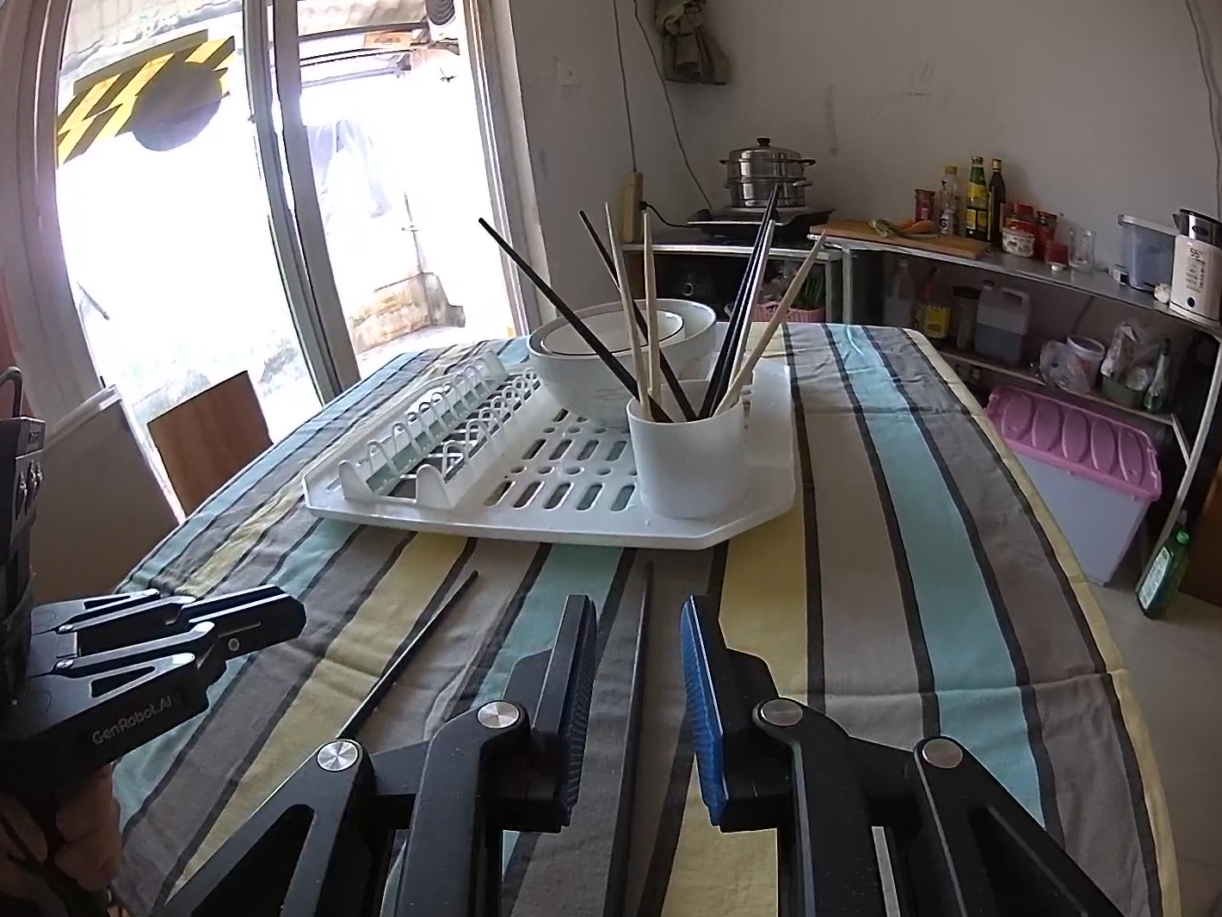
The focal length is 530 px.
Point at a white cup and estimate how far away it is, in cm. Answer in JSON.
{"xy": [692, 467], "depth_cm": 28.9}
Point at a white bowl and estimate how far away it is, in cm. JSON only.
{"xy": [583, 385], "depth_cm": 37.9}
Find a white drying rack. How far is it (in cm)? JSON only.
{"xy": [530, 479], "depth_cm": 37.5}
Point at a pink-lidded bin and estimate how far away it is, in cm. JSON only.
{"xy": [1070, 436], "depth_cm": 99.9}
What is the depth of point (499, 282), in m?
1.569
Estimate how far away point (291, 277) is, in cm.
103.6
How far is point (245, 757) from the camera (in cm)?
18.8
